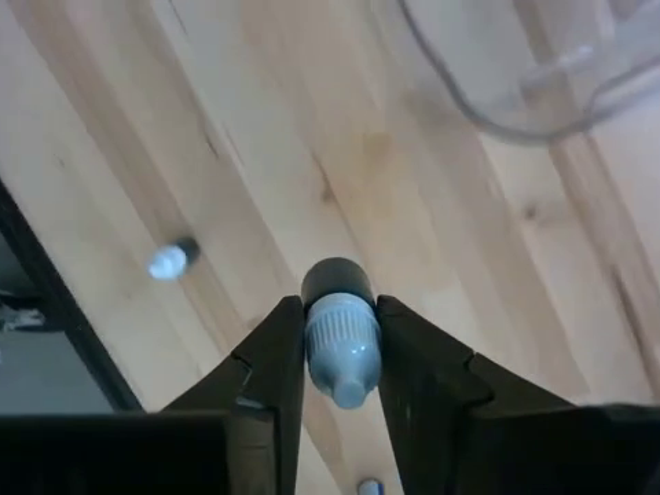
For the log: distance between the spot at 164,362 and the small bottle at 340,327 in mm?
~241 mm

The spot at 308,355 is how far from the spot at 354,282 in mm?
~23 mm

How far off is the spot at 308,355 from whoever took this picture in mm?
~94 mm

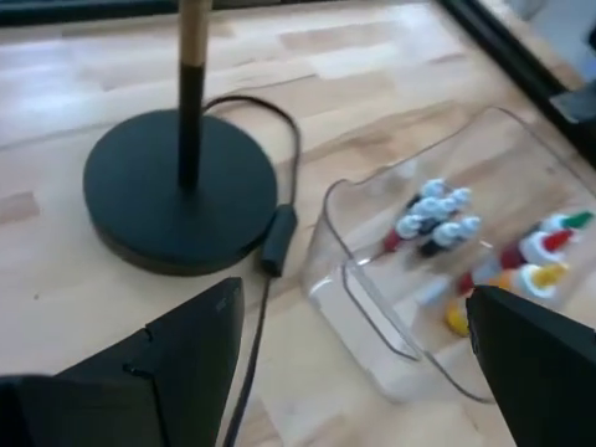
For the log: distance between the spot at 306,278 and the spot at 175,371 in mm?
~286 mm

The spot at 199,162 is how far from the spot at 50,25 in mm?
~239 mm

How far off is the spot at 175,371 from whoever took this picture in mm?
~66 mm

